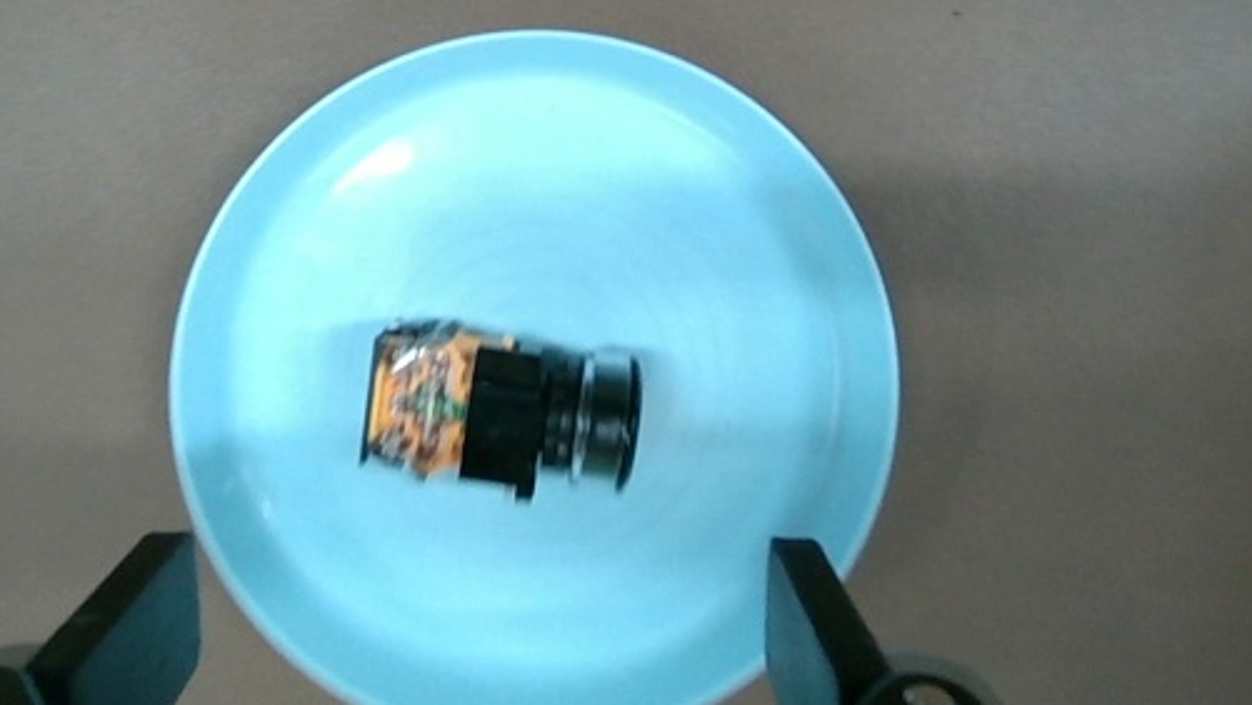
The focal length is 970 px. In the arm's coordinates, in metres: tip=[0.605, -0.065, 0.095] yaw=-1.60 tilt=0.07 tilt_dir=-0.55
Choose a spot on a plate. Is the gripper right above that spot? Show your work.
Plate: pixel (311, 268)
Where the gripper would land: (490, 476)
Error right in the image ≈ -0.046 m
Error up in the image ≈ 0.049 m
Image right, in the arm's axes = (cos(yaw), sin(yaw)) = (cos(-1.60), sin(-1.60)) = (-0.029, -1.000)
Image up, in the arm's axes = (-sin(yaw), cos(yaw)) = (1.000, -0.029)
Move = error right * image right + error up * image up = -0.046 * (-0.029, -1.000) + 0.049 * (1.000, -0.029) = (0.050, 0.045) m
Target = tip + move = (0.605, -0.065) + (0.050, 0.045) = (0.655, -0.020) m
Length of the move = sqrt(0.050^2 + 0.045^2) = 0.067 m
Lined up (within 0.02 m)? 0.067 >= 0.02, so no
